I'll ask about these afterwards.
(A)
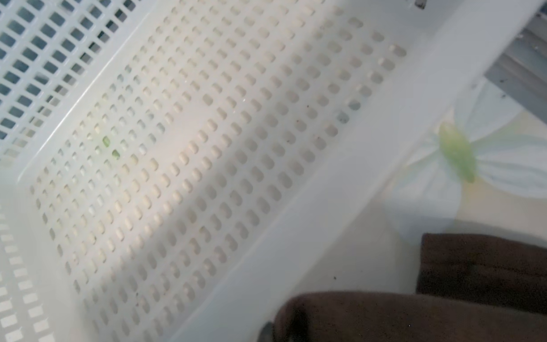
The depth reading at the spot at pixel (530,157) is 15cm.
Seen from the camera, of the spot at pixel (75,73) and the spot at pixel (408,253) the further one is the spot at pixel (75,73).
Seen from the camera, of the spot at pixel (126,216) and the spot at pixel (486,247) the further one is the spot at pixel (126,216).
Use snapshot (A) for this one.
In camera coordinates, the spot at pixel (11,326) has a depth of 20cm.
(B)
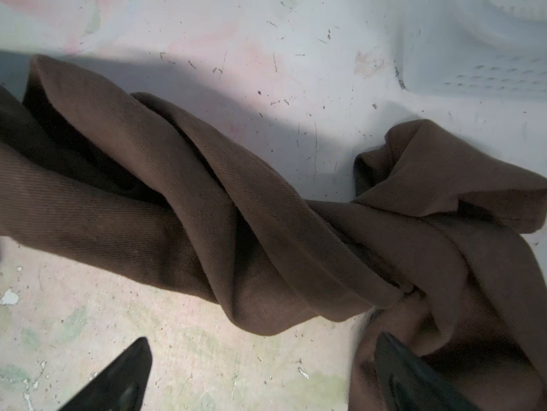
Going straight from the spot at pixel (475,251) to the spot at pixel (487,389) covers 9cm.
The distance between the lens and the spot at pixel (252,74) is 22cm.
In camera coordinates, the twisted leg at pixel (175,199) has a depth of 13cm.
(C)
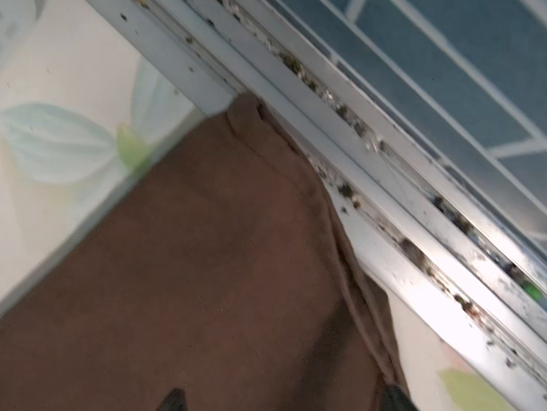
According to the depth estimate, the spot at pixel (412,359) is 18cm from the camera.
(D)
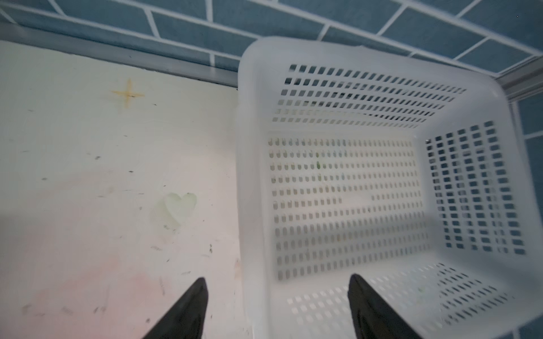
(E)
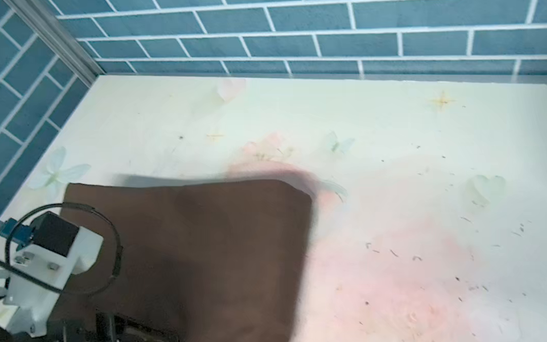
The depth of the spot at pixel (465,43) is 44cm.
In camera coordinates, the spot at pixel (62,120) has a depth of 74cm.
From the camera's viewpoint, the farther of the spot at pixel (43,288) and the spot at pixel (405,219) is the spot at pixel (405,219).
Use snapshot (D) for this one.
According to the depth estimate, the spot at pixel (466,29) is 20cm from the camera.
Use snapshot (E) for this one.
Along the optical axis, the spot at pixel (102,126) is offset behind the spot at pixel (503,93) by 26cm.
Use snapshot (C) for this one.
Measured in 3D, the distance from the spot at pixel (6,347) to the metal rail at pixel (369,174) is 20cm.
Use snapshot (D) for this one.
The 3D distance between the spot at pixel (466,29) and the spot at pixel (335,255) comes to 28cm.
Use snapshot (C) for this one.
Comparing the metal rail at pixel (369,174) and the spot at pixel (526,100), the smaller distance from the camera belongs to the spot at pixel (526,100).
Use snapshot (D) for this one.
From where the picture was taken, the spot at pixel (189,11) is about 19cm away.
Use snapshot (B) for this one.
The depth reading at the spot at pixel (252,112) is 22cm.
